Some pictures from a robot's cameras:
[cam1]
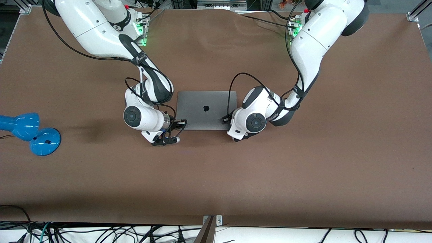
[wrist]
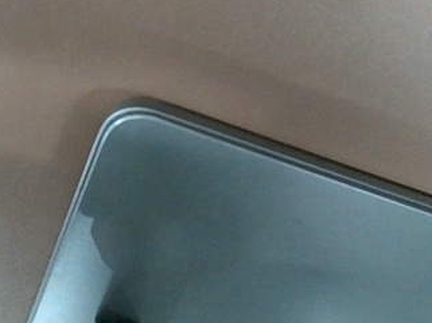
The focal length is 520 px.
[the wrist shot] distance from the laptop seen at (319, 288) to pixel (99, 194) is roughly 73 millimeters
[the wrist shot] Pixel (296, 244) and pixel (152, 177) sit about 47 millimeters from each other.
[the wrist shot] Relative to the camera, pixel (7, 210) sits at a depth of 139 millimeters.
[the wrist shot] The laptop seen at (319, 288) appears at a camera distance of 162 millimeters.
